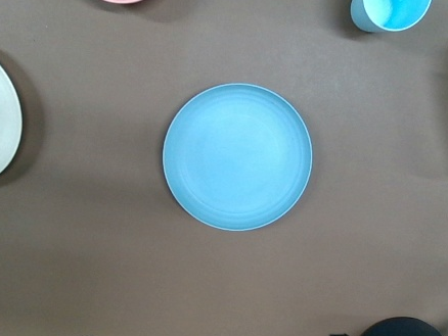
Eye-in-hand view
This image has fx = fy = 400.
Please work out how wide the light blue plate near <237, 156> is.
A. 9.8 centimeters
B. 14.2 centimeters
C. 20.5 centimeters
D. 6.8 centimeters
C
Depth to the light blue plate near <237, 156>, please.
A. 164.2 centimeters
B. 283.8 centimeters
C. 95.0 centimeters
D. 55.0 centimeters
D
